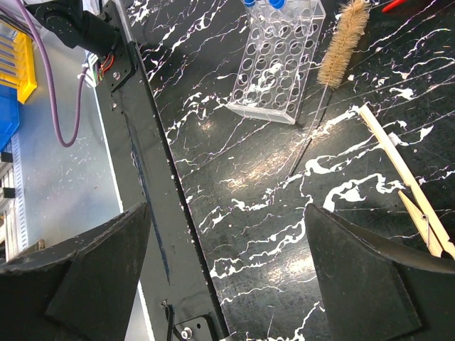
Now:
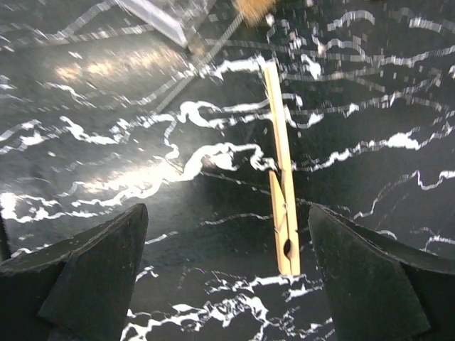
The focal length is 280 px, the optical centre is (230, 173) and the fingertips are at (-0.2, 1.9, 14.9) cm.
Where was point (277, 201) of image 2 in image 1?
[415, 216]
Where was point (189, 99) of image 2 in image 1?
[310, 157]
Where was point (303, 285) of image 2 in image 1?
out of view
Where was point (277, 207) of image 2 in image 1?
[417, 221]
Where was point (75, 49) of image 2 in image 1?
[230, 154]
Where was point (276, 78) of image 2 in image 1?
[370, 115]
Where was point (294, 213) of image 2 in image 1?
[439, 223]
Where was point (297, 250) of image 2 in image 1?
out of view
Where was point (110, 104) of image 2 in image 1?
[257, 180]
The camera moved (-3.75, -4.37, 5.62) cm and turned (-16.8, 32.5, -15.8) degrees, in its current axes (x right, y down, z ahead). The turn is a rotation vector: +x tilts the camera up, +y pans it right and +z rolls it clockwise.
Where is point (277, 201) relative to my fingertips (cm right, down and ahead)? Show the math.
Same point in image 1: (415, 216)
Lens distortion: small
Corrected for the turn = (415, 216) rotated by (16.8, -32.5, 15.8) degrees = (230, 152)
Disparity in y = 152 - 201 = -49 px
Pixels from centre = 152 - 173 = -21 px
Depth = (focal length * move down - pixels from centre * move ahead) / disparity = (280 * (-4.37) - (-21) * 5.62) / (-49) = (-1223.6 - (-118.02)) / (-49) = -1105.58 / (-49) = 22.6 cm
Right of the camera = (x - centre x) * depth / focal length = (277 - 230) * 22.6 / 280 = 3.8 cm
Down from the camera = (y - centre y) * depth / focal length = (201 - 173) * 22.6 / 280 = 2.3 cm
Offset = (right, down, depth) - fingertips = (3.8, 2.3, 22.6) - (-0.2, 1.9, 14.9) = (4.0, 0.4, 7.7) cm
If I closed now, would that point be between the fingertips? no
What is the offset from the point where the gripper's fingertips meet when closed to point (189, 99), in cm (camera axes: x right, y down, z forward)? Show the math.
Same point in image 1: (310, 157)
Lens distortion: small
Corrected for the turn = (310, 157) rotated by (16.8, -32.5, 15.8) degrees = (161, 71)
Disparity in x = 161 - 189 = -28 px
Pixels from centre = 161 - 230 = -69 px
Depth = (focal length * move right - pixels from centre * move ahead) / disparity = (280 * (-3.75) - (-69) * 5.62) / (-28) = (-1050 - (-387.78)) / (-28) = -662.22 / (-28) = 23.7 cm
Right of the camera = (x - centre x) * depth / focal length = (189 - 230) * 23.7 / 280 = -3.5 cm
Down from the camera = (y - centre y) * depth / focal length = (99 - 173) * 23.7 / 280 = -6.3 cm
Offset = (right, down, depth) - fingertips = (-3.5, -6.3, 23.7) - (-0.2, 1.9, 14.9) = (-3.3, -8.2, 8.8) cm
If I closed now, would that point be between the fingertips? no
